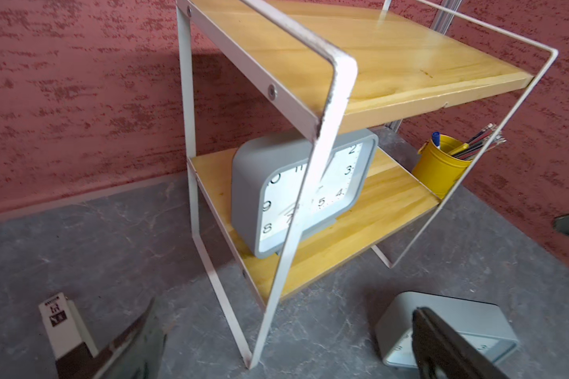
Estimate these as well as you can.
Along where the gripper points, the separation between its tips and the grey rectangular alarm clock @ (x=478, y=320) is 15.0 cm.
The grey rectangular alarm clock @ (x=478, y=320) lies to the gripper's right.
